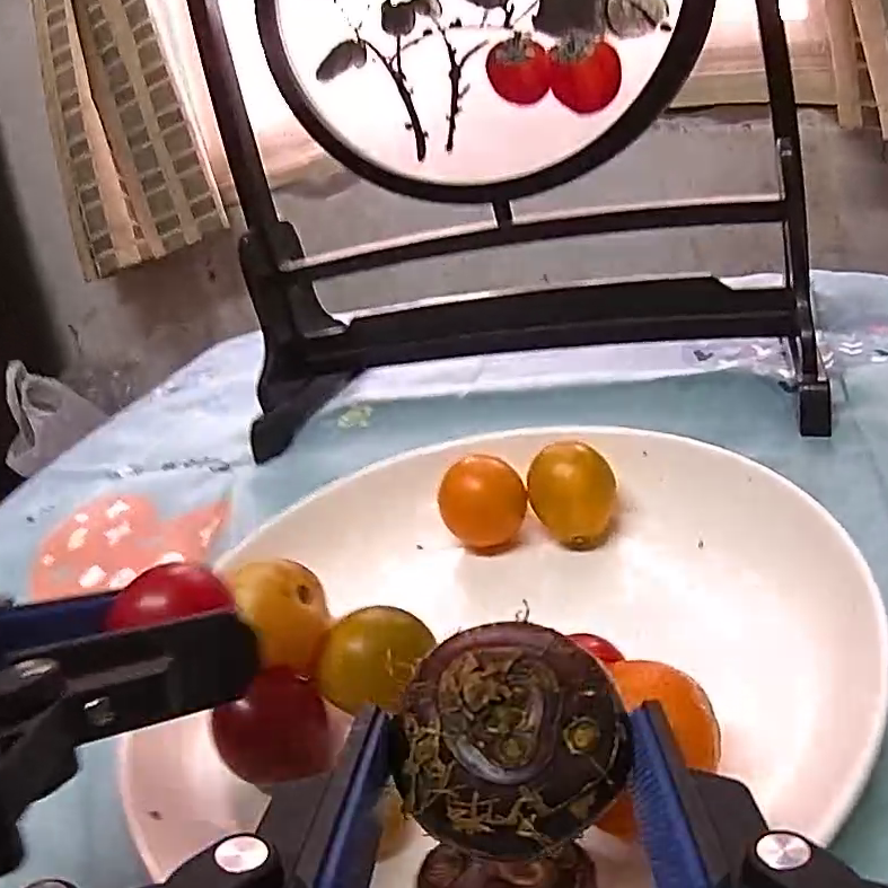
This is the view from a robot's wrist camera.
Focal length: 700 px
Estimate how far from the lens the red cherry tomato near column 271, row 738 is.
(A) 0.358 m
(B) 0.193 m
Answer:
B
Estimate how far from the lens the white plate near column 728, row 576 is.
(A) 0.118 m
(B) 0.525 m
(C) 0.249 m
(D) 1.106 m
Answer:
C
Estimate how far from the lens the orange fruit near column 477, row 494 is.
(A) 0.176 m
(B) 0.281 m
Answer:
B
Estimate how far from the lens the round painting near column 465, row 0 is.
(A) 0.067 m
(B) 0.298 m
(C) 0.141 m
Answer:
B
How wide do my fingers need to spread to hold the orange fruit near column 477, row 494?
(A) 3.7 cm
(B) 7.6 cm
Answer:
A
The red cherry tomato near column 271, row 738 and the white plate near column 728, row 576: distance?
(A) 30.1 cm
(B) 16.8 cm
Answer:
B
